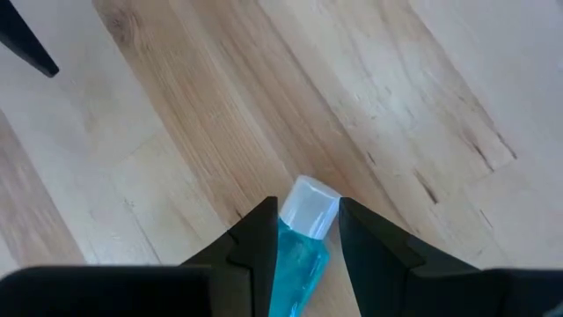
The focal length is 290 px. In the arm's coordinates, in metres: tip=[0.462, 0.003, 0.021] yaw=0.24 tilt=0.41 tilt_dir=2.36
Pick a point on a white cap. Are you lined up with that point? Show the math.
White cap: pixel (310, 210)
Going straight down, the gripper lands at: (313, 201)
Offset right in the image: about -0.001 m
Offset up in the image: about -0.004 m
Image right, in the arm's axes = (cos(yaw), sin(yaw)) = (cos(0.24), sin(0.24)) = (0.971, 0.238)
Image up, in the arm's axes = (-sin(yaw), cos(yaw)) = (-0.238, 0.971)
Move = offset right * image right + offset up * image up = -0.001 * (0.971, 0.238) + (-0.004) * (-0.238, 0.971) = (0.000, -0.004) m
New position = tip + move = (0.462, 0.003) + (0.000, -0.004) = (0.462, -0.001) m
Length of the move = sqrt(0.000^2 + (-0.004)^2) = 0.004 m
Lined up (within 0.02 m)? 0.004 < 0.02, so yes
